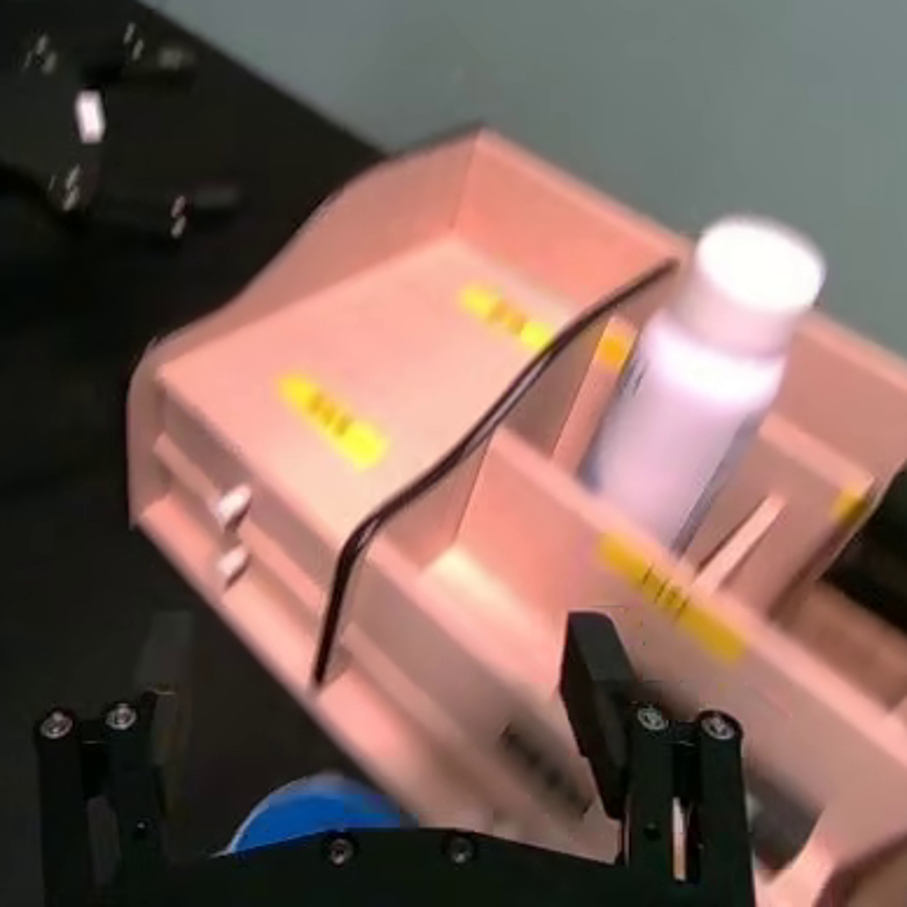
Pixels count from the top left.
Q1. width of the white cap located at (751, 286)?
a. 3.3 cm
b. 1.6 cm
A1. a

